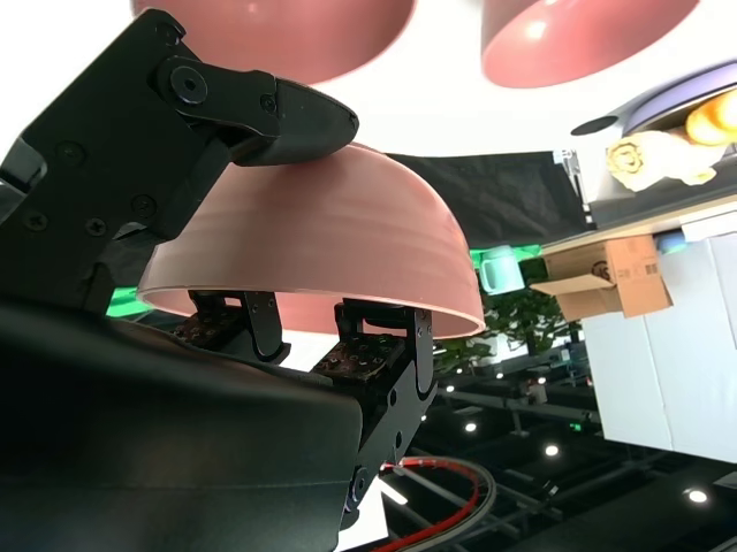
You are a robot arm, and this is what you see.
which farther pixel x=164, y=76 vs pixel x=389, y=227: pixel x=389, y=227
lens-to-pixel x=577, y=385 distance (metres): 5.23
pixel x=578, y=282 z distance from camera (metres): 1.75
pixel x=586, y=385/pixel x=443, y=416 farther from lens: pixel x=443, y=416
